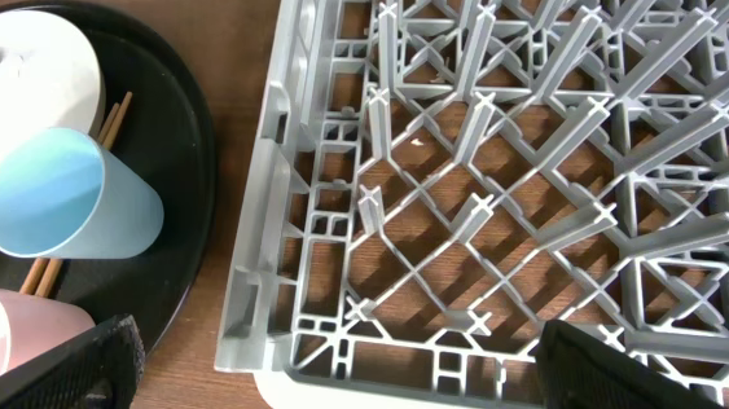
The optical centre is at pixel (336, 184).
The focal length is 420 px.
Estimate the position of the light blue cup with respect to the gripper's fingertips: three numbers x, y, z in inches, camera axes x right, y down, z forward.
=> (-7.1, -0.8, 7.5)
